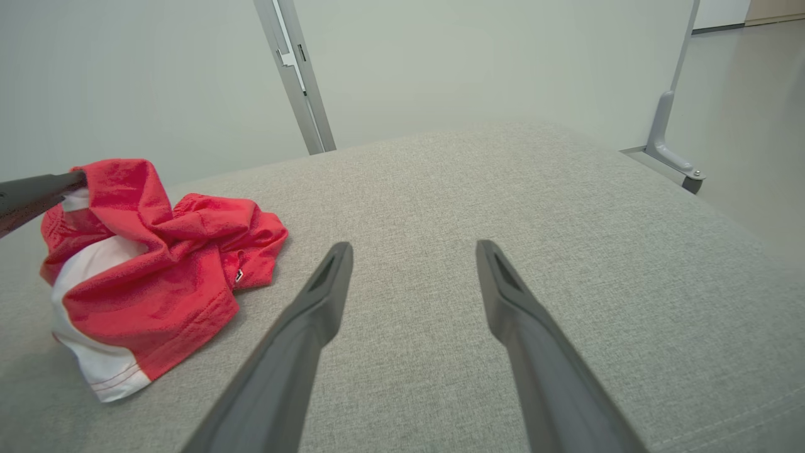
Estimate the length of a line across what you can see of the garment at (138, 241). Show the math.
Physical size ~ 15.9 cm
Endpoints: (82, 166), (211, 338)
Apparent size = sqrt((211 - 82)**2 + (338 - 166)**2) = 215 px
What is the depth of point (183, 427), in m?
0.185
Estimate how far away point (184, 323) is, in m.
0.206
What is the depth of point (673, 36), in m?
0.773
